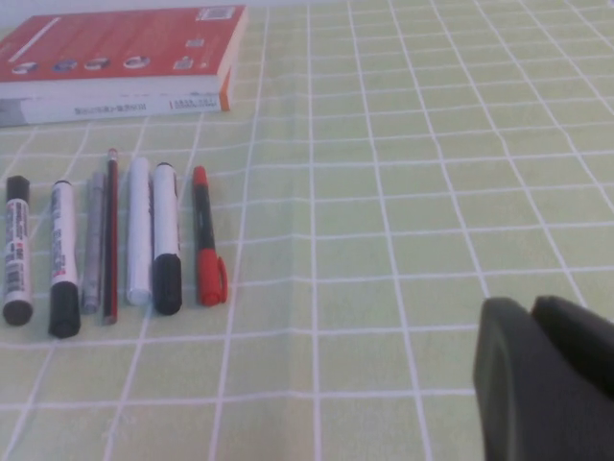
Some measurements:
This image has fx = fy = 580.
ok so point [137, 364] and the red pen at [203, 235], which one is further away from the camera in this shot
the red pen at [203, 235]
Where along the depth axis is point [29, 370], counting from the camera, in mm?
304 mm
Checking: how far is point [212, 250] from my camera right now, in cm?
35.2 cm
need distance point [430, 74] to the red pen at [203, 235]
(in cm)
28.5 cm
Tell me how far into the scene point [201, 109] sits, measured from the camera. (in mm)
508 mm
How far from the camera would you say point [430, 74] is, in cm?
53.0 cm
